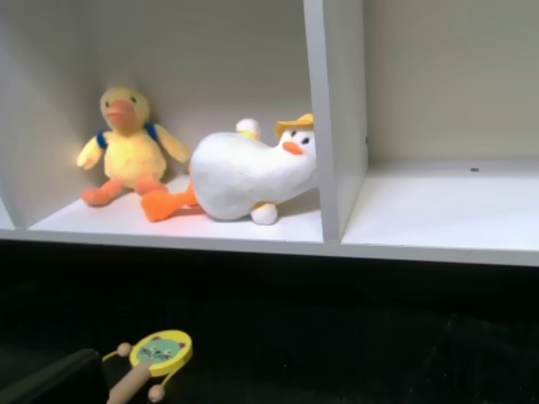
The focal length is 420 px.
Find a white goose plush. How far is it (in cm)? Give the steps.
Location: (251, 176)
Edge pixels: (224, 133), (233, 218)
Apparent size = sqrt((233 - 224)^2 + (218 - 133)^2) = 85 px
Physical size: about 7.3 cm
Depth = focal length * physical size / apparent size = 420 * 7.3 / 85 = 36.1 cm
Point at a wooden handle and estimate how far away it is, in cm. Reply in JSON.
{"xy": [138, 375], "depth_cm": 31.5}
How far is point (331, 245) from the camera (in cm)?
32.1
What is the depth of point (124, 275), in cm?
47.8
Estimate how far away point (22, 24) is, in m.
0.394
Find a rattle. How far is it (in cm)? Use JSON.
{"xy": [158, 354], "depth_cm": 33.7}
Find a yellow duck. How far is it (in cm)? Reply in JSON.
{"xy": [135, 161], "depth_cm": 44.8}
